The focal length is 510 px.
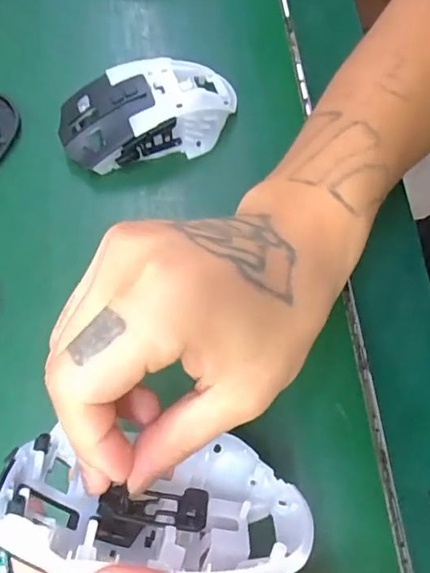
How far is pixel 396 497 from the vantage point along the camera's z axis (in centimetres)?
27.6

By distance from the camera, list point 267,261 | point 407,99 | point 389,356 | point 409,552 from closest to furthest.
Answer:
point 267,261 < point 407,99 < point 409,552 < point 389,356

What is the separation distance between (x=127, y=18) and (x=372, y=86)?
22.7 cm

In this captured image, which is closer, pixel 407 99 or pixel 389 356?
pixel 407 99

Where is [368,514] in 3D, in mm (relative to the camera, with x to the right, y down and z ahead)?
(84, 124, 273)

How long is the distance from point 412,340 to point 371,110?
0.144m

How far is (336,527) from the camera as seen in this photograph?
0.268m

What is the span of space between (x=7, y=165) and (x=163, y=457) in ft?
0.780

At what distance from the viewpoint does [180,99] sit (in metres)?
0.319

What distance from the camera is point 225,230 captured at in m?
0.183

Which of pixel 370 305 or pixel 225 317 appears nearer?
pixel 225 317

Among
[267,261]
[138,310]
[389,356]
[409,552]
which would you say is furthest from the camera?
[389,356]

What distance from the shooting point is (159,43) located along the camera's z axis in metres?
0.372

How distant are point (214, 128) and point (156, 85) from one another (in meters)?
0.045

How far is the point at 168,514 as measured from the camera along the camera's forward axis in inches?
7.50

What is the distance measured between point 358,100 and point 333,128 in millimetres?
19

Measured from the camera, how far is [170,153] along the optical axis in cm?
33.8

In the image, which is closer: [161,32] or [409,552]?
[409,552]

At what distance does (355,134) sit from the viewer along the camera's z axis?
21.7cm

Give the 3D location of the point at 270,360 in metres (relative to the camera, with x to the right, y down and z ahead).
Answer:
(0.019, 0.026, 0.176)

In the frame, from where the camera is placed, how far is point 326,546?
264mm

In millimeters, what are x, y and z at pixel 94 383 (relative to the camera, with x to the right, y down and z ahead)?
(-34, 28, 146)

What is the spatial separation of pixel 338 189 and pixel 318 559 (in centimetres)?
18.9
